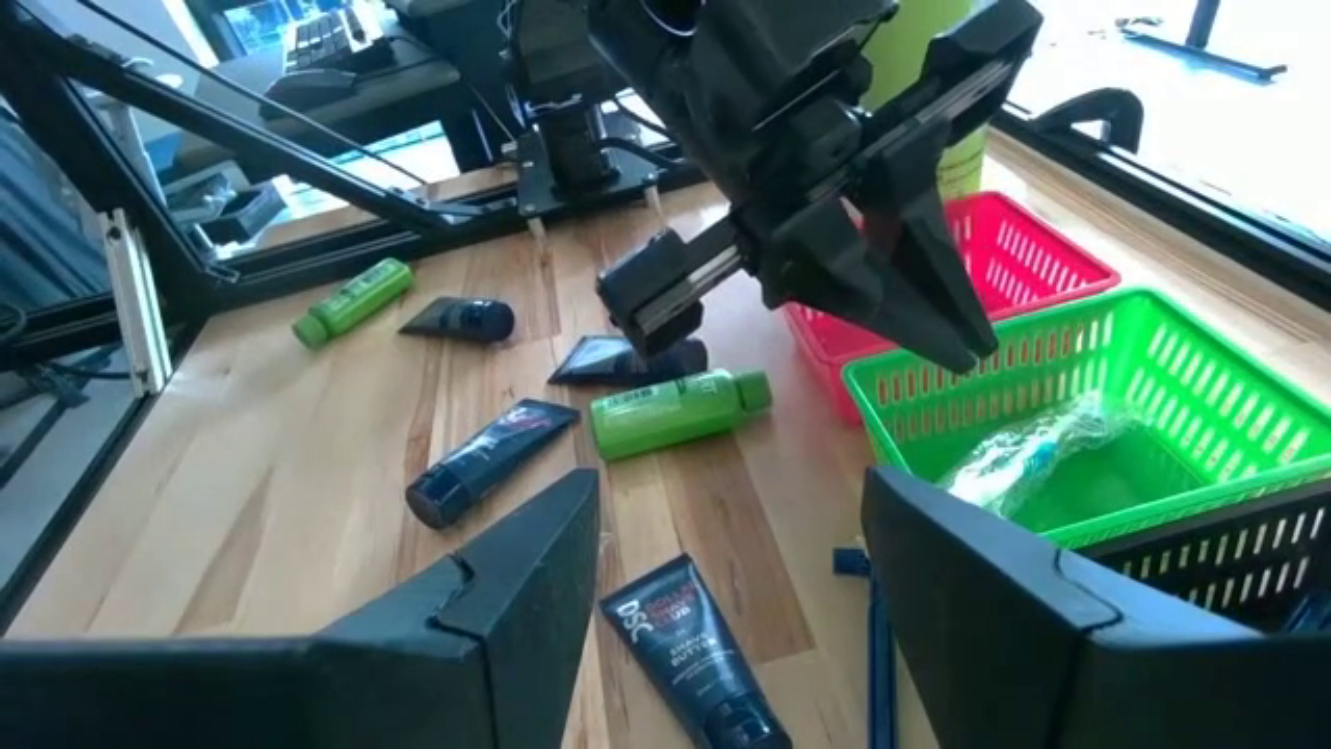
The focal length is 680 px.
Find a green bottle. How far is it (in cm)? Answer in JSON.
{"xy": [654, 417], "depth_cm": 35.5}
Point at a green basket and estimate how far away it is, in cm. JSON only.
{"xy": [1232, 444], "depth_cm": 27.5}
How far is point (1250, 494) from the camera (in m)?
0.224
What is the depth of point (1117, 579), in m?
0.068
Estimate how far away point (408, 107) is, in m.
0.851
